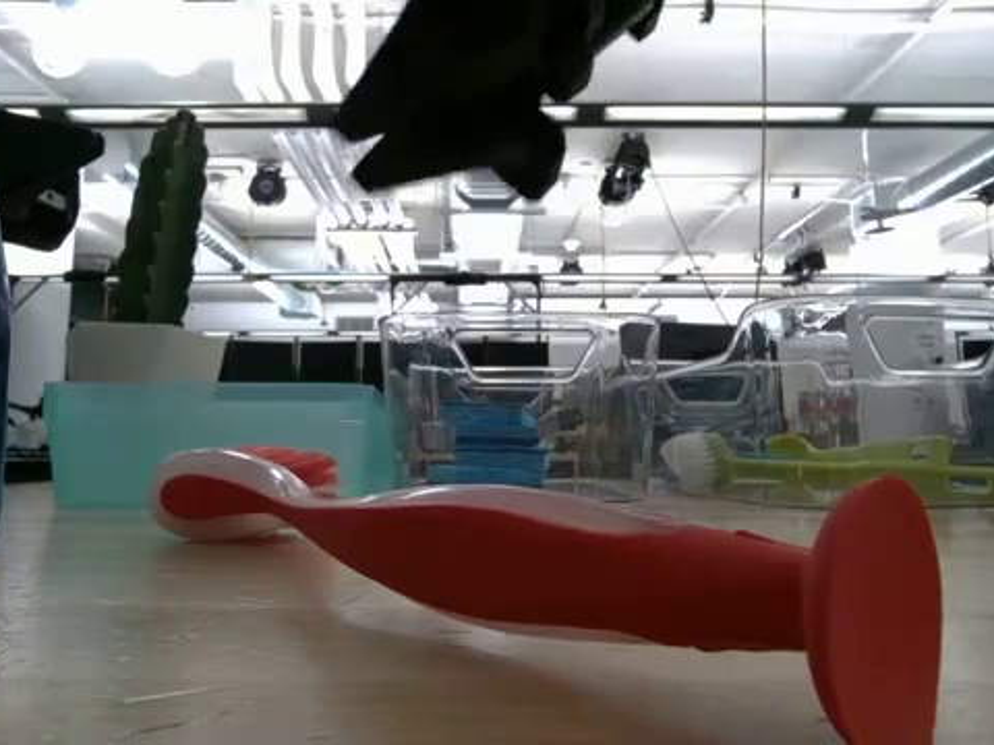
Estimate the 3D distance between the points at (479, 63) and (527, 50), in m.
0.02
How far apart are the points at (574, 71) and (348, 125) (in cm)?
9.8
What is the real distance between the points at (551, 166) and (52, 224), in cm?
33.9
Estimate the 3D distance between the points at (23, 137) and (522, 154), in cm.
25.8
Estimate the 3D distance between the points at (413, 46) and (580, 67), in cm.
7.5
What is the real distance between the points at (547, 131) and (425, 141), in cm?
7.0
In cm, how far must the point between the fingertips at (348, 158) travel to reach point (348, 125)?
2.1
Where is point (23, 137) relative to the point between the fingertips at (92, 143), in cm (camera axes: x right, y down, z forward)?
-2.9, 0.1, -1.1
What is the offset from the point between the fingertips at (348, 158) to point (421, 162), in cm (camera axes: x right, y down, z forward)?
2.6, -0.4, 1.9
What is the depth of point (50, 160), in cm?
34.8
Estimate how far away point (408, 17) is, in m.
0.23
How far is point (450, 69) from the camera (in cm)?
23.0
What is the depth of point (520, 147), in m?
0.29
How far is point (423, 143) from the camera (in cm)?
28.0
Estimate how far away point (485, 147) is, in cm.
28.2
